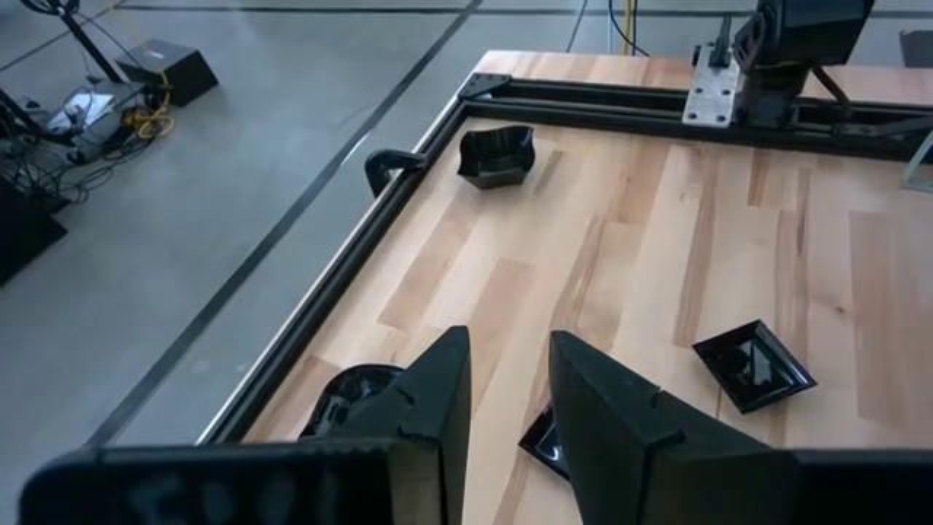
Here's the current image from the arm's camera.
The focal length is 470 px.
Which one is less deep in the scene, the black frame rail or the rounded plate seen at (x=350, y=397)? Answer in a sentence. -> Of the rounded plate seen at (x=350, y=397) and the black frame rail, the one nearer the lens is the rounded plate.
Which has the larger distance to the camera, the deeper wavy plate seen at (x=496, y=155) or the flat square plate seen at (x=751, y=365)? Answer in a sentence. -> Of the two, the deeper wavy plate seen at (x=496, y=155) and the flat square plate seen at (x=751, y=365), the farther is the deeper wavy plate.
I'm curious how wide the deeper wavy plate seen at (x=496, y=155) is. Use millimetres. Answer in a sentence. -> Edge to edge, the deeper wavy plate seen at (x=496, y=155) spans 86 mm.
